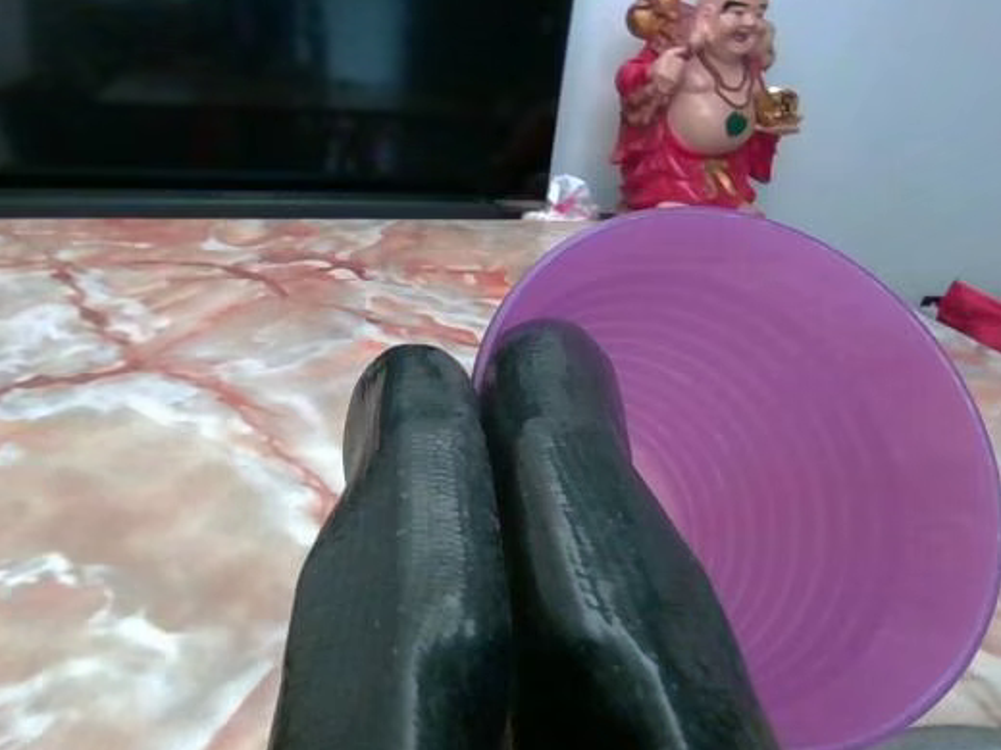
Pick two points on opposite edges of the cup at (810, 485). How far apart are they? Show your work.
Actual size ≈ 7.6 cm
Endpoints: (598, 226), (962, 671)
Apparent size = √((962 - 598)² + (671 - 226)²) = 575 px
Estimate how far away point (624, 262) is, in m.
0.126
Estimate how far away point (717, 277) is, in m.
0.130
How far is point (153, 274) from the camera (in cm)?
65.8
